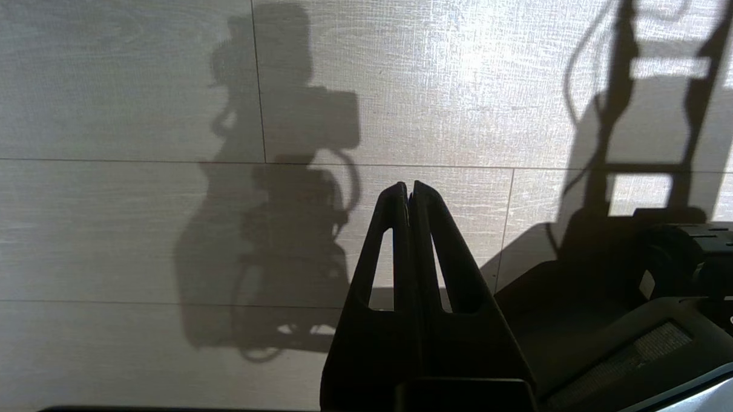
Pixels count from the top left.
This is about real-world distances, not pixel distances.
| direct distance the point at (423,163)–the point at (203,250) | 293 mm |
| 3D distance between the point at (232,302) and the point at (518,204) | 385 mm |
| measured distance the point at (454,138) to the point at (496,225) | 120 mm |
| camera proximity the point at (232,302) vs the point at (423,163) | The point at (423,163) |
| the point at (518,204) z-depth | 460 mm |
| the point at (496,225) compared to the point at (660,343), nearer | The point at (660,343) |
